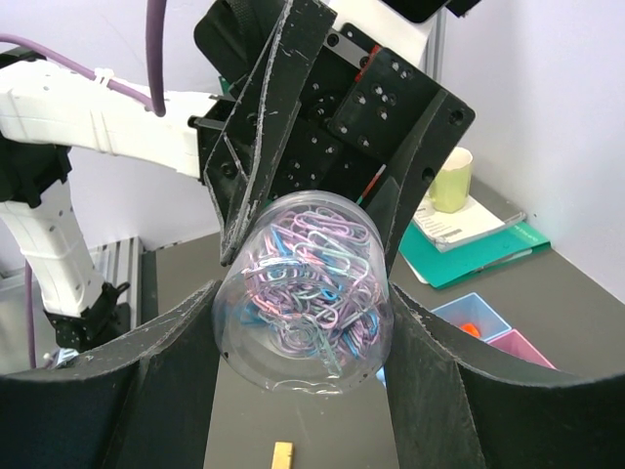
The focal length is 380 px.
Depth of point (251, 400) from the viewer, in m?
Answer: 0.539m
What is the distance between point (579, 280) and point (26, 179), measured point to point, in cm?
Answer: 77.4cm
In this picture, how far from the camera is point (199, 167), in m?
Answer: 0.308m
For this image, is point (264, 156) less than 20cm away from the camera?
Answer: Yes
